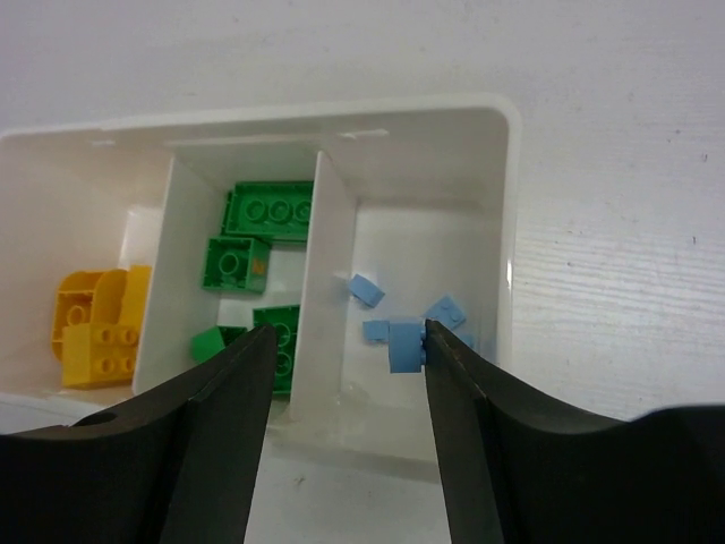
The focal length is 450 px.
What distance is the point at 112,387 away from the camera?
0.789 feet

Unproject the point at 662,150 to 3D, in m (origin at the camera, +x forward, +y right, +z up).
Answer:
(0.234, 0.157, 0.066)

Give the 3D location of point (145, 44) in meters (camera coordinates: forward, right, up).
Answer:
(0.350, -0.173, 0.182)

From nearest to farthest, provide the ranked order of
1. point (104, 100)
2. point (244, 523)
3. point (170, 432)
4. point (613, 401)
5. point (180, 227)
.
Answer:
1. point (170, 432)
2. point (244, 523)
3. point (613, 401)
4. point (180, 227)
5. point (104, 100)

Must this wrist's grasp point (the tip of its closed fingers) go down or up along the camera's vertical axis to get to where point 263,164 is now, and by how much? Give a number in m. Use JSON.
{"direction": "up", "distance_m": 0.079}

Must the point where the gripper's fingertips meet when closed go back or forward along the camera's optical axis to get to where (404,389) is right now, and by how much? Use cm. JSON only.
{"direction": "forward", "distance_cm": 9.8}

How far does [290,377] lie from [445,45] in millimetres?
222

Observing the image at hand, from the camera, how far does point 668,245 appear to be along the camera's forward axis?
22.5cm

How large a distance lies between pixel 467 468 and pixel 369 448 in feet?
0.301

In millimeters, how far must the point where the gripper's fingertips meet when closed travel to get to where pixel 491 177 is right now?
108

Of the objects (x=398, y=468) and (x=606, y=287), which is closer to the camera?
(x=398, y=468)

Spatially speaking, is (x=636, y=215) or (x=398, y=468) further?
(x=636, y=215)

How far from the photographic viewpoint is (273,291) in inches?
10.84

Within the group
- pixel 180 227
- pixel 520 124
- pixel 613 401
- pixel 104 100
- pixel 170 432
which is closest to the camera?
pixel 170 432

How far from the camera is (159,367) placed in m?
0.232

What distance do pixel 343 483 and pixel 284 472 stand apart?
0.036 m

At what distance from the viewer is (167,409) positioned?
0.260 ft

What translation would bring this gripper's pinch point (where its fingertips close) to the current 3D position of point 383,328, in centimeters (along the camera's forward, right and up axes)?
(9.0, 1.5, -0.9)

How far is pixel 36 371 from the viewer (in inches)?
10.35

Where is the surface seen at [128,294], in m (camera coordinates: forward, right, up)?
(0.270, -0.143, -0.011)

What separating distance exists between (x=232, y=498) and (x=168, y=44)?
0.355 meters

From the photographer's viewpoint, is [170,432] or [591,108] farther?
[591,108]

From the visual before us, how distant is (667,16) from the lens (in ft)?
0.805

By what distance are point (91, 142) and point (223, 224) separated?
0.082 metres

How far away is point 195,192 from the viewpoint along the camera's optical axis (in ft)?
0.835

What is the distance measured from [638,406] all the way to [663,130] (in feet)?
0.473

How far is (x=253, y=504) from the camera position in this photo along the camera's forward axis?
261 millimetres
